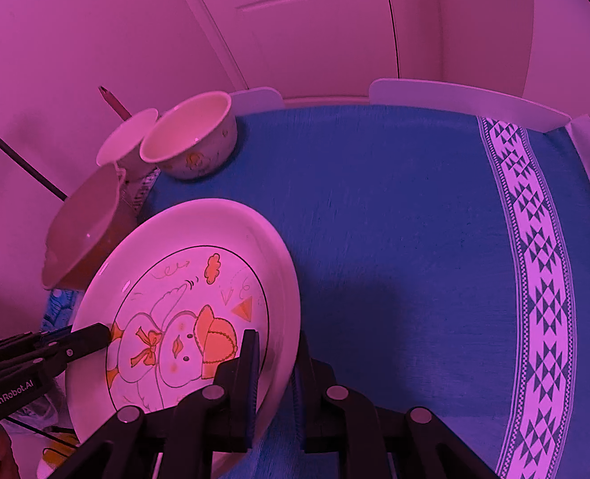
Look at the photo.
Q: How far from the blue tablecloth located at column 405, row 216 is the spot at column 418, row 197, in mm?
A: Roughly 22 mm.
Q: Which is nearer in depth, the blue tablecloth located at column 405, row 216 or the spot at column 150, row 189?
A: The blue tablecloth located at column 405, row 216.
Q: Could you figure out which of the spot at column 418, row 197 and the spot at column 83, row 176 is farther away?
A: The spot at column 83, row 176.
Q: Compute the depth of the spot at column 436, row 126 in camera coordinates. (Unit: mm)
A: Roughly 232 mm.
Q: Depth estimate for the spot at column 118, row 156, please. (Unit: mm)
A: Roughly 297 mm.
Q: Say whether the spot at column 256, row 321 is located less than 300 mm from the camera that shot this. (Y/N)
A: Y.
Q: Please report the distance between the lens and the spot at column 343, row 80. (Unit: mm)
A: Roughly 1016 mm.
